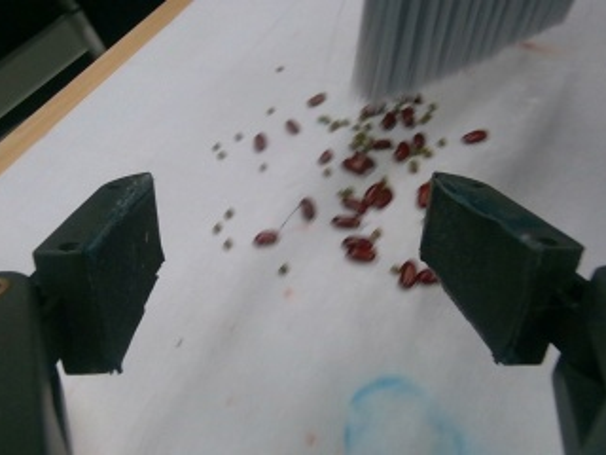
(1) What's the distance from my viewpoint to the bristles @ (447, 36)? (Unit: inches)
Solution: 9.0
(2) Measure pixel (421, 281) to the beans @ (383, 198), straight line. (Unit: inches)
Solution: 2.2
(3) Tell me if the beans @ (383, 198) is nearer to the camera than 6 inches.
Solution: no
(4) Give me the difference in range between pixel (161, 234) and pixel (25, 391), the first being farther. (Unit: inches)
Solution: 8.6
(5) What is the distance between the camera and pixel (224, 344)? (Unit: inches)
Solution: 8.2
(6) Camera distance of pixel (421, 281)? (Unit: inches)
Solution: 8.2
(7) Which sits further from the lens, pixel (214, 173) or pixel (72, 363)?
Solution: pixel (214, 173)
(8) Please determine how far apart pixel (214, 173) and the bristles @ (447, 36) are. (Unit: inches)
Solution: 6.6
